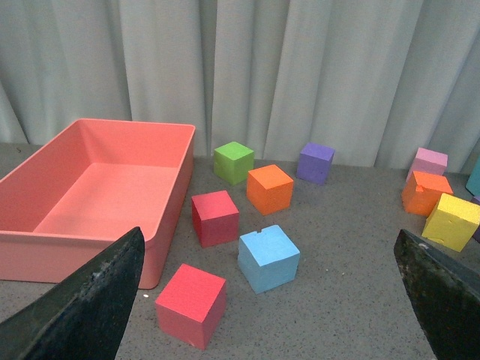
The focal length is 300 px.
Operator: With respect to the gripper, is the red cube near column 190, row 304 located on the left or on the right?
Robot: left
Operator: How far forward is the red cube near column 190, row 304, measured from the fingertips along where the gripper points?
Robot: 13.6 cm
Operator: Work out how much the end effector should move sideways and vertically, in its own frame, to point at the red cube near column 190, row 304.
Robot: left: 6.3 cm / down: 20.7 cm
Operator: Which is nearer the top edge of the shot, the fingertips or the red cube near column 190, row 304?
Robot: the fingertips
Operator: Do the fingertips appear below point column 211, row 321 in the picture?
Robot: no
